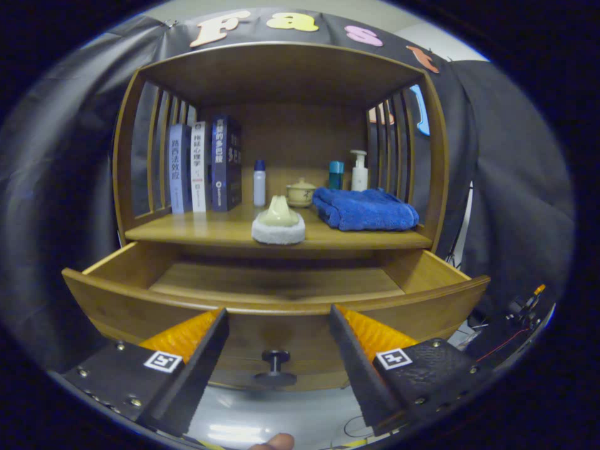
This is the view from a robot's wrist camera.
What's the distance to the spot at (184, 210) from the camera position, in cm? 42.3 cm
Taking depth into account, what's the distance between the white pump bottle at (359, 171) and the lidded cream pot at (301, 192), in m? 0.173 m
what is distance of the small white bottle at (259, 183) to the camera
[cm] 50.0 cm
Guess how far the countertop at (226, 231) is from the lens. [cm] 30.6 cm
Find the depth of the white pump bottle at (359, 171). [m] 0.519 m
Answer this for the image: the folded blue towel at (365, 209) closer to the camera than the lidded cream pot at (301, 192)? yes
